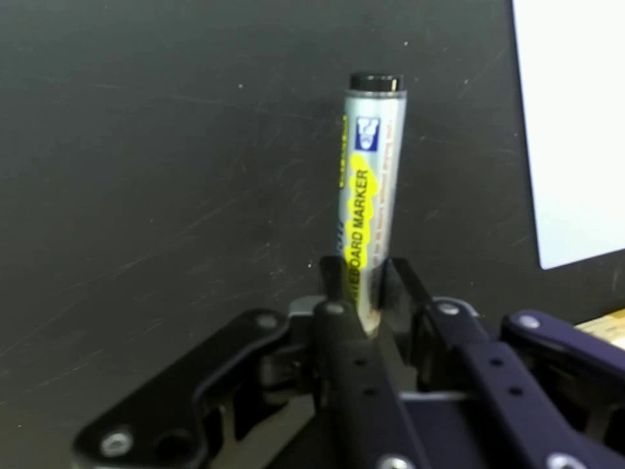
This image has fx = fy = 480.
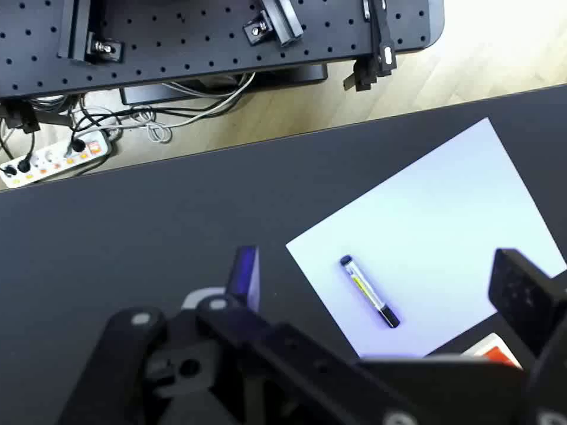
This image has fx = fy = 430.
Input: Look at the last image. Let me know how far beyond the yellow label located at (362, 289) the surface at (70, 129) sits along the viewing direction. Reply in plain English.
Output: It's 74.2 cm farther away.
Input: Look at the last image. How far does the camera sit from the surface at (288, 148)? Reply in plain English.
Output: It's about 58.1 cm away.
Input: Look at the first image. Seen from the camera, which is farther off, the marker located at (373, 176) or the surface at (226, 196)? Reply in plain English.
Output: The surface at (226, 196), by depth.
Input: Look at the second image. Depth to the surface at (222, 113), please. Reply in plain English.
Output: Depth: 140.9 cm.
